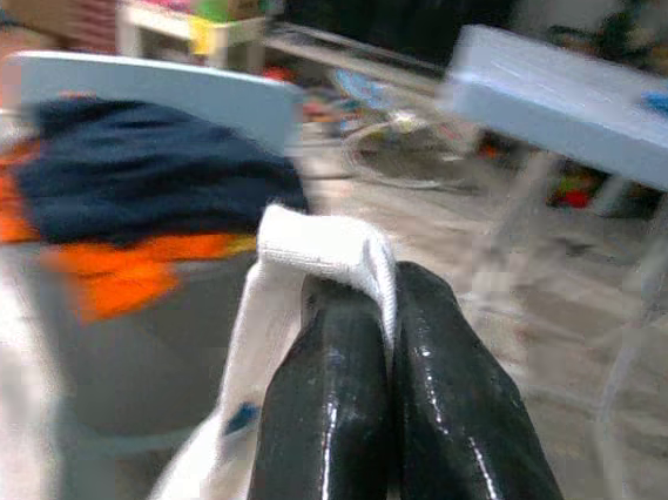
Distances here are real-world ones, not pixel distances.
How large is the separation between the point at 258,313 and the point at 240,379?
18 mm

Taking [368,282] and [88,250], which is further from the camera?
[88,250]

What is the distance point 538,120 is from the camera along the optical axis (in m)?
0.500

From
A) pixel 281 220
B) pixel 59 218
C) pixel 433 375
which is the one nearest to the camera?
pixel 433 375

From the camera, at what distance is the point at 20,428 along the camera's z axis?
2.928ft

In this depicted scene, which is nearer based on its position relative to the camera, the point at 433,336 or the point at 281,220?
the point at 433,336

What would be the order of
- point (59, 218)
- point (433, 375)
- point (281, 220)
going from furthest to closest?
point (59, 218)
point (281, 220)
point (433, 375)

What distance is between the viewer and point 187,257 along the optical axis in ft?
1.250

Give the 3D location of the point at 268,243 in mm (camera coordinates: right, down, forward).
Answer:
(-12, -1, 89)

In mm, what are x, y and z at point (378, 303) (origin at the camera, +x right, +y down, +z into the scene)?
(7, 8, 74)

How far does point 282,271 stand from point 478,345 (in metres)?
0.041

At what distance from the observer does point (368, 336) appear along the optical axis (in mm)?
67

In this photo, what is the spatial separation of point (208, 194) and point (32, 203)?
128mm

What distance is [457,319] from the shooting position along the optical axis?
0.069 metres

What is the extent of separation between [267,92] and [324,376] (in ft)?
2.281

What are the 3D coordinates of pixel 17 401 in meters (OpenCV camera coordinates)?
(-0.609, 0.293, 0.930)

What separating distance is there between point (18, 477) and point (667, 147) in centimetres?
107.6

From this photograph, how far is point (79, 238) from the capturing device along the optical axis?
359 millimetres

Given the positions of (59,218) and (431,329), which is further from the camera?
(59,218)

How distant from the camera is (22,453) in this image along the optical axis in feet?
2.832

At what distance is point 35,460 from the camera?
2.817ft

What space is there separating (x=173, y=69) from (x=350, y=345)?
26.23 inches

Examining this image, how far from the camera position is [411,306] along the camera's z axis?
0.070m
